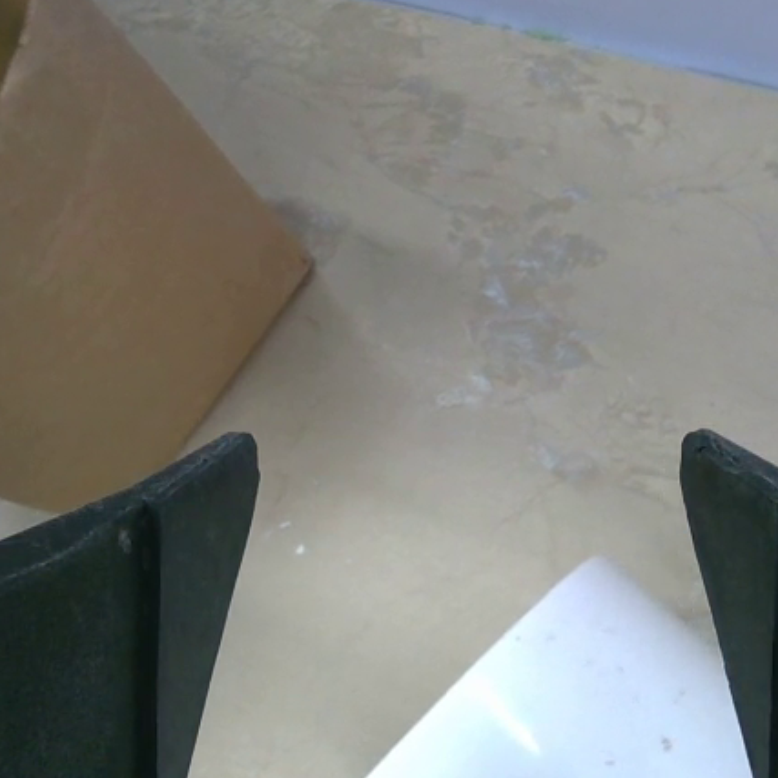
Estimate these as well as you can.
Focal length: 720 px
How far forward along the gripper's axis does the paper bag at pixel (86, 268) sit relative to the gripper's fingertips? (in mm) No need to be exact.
183
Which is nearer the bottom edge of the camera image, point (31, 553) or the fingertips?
point (31, 553)
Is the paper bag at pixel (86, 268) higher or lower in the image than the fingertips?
higher
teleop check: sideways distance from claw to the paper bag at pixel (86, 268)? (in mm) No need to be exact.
left 194
